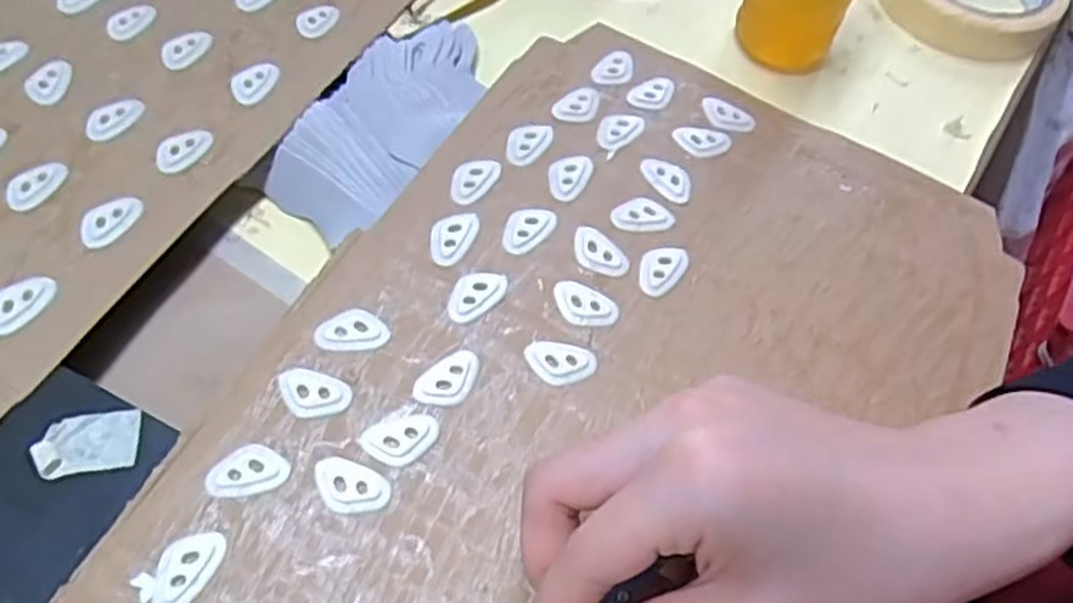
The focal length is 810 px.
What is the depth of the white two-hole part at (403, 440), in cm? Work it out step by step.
Edge pixels: (369, 455), (436, 420)
Real span ≈ 2.6 cm
Span in pixels = sqrt((436 - 369)^2 + (455 - 420)^2) = 76 px
Depth = focal length * real span / span in pixels = 810 * 2.6 / 76 = 27.7 cm
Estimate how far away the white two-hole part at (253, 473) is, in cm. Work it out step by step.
Edge pixels: (204, 487), (290, 463)
Real span ≈ 2.9 cm
Span in pixels = sqrt((290 - 204)^2 + (487 - 463)^2) = 89 px
Depth = focal length * real span / span in pixels = 810 * 2.9 / 89 = 26.4 cm
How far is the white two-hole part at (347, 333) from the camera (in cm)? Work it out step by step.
Edge pixels: (313, 333), (390, 333)
Real span ≈ 2.8 cm
Span in pixels = 390 - 313 = 77 px
Depth = focal length * real span / span in pixels = 810 * 2.8 / 77 = 29.5 cm
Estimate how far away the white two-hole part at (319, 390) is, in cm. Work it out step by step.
Edge pixels: (280, 392), (352, 392)
Real span ≈ 2.5 cm
Span in pixels = 352 - 280 = 72 px
Depth = focal length * real span / span in pixels = 810 * 2.5 / 72 = 28.1 cm
